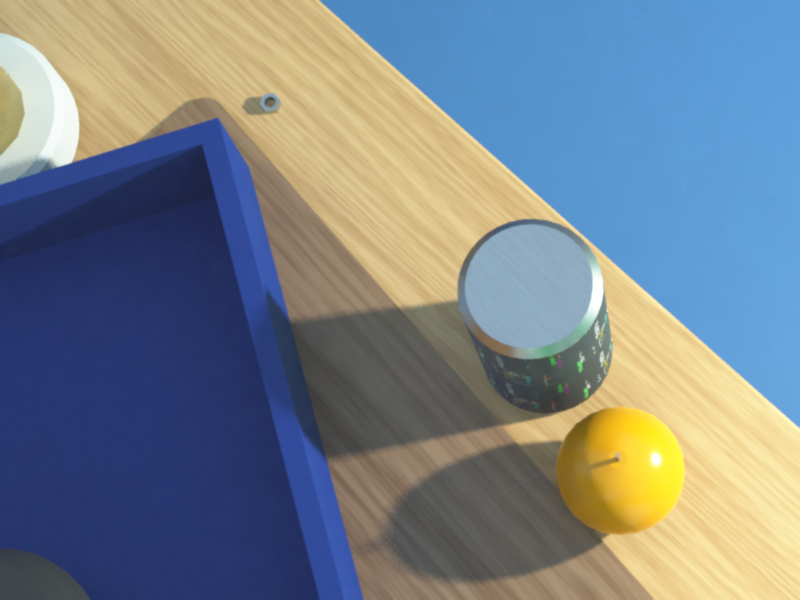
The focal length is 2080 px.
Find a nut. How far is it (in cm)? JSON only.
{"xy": [274, 107], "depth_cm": 110.2}
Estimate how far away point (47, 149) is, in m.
1.082
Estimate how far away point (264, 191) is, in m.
1.093
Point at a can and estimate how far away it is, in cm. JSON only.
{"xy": [537, 314], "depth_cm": 93.1}
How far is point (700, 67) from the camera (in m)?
1.754
